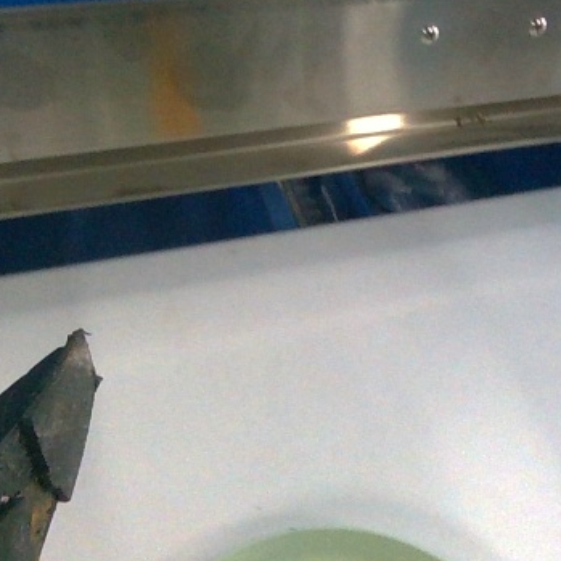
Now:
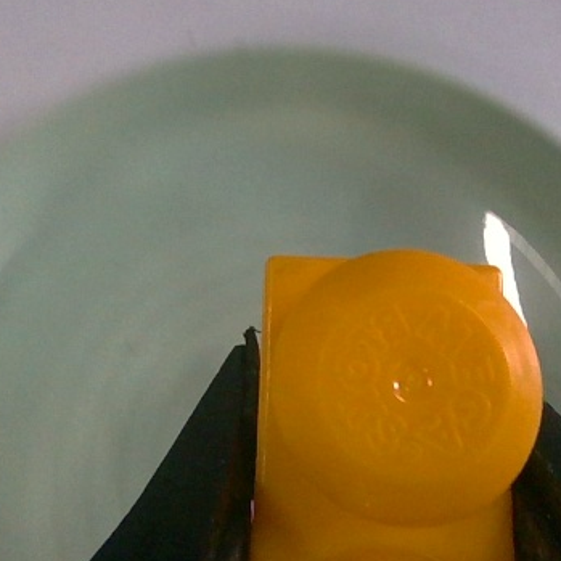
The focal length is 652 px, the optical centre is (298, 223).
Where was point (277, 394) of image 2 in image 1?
out of view
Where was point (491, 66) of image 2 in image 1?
[433, 511]
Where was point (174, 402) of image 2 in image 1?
out of view
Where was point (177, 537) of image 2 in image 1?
on the gripper
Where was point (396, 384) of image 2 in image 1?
out of view
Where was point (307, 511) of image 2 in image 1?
out of view
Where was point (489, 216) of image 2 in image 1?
out of view
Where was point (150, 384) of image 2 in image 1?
out of view
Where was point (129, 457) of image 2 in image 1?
out of view
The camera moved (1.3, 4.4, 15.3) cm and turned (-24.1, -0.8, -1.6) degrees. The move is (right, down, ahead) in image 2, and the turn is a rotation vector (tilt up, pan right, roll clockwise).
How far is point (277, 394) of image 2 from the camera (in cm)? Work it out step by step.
Same point in image 1: out of view, so can't triangulate
Estimated depth: about 6.9 cm
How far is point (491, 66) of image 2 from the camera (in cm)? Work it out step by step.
Same point in image 1: (433, 511)
Lens distortion: small
Without the rotation = (433, 511) rotated by (24.1, 0.8, 1.6) degrees = (427, 224)
Disparity in y = 224 - 66 = 158 px
Pixels from centre = 224 - 223 = 1 px
Depth = (focal length * move down - pixels from centre * move ahead) / disparity = (652 * 4.4 - 1 * 15.3) / 158 = (2868.8 - 15.3) / 158 = 2853.5 / 158 = 18.1 cm
